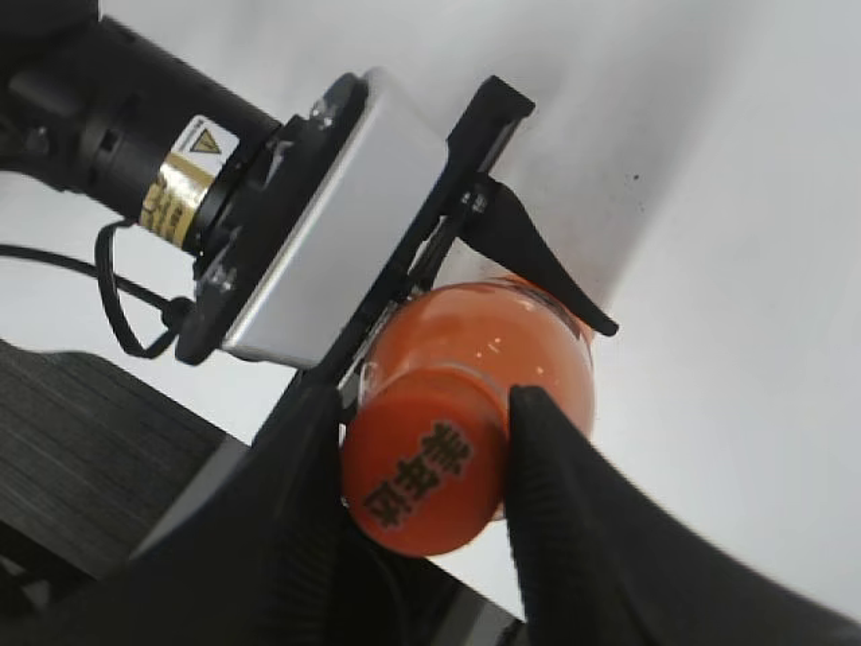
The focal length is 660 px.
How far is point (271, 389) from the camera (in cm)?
38.3
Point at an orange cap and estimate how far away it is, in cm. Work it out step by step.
Pixel: (425, 447)
Edges: (424, 369), (424, 555)
Size in pixels = 555 - 369 = 186 px
Physical size: about 3.1 cm
Distance = focal length * physical size / size in pixels = 660 * 3.1 / 186 = 11.0 cm
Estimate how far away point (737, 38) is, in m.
0.311
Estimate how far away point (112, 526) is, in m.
1.279
